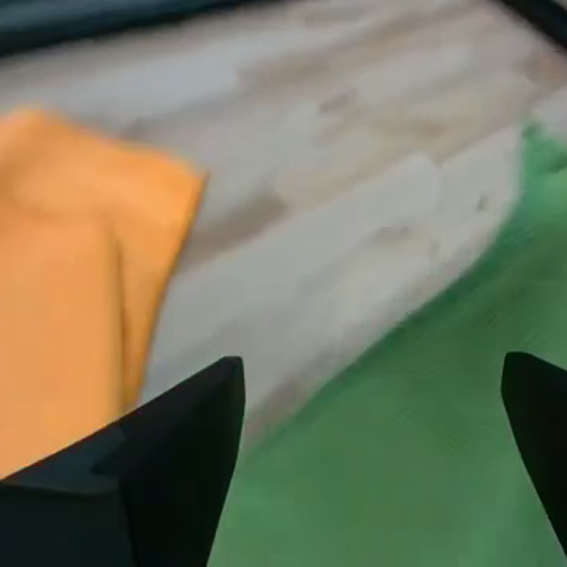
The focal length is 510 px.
1. Right or left: which direction should I push the yellow towel at pixel [2, 222] to close its gap with the photo's centre line?
Right
2. To look directly at the yellow towel at pixel [2, 222], should a person facing the camera head-on turn right or left?
Right
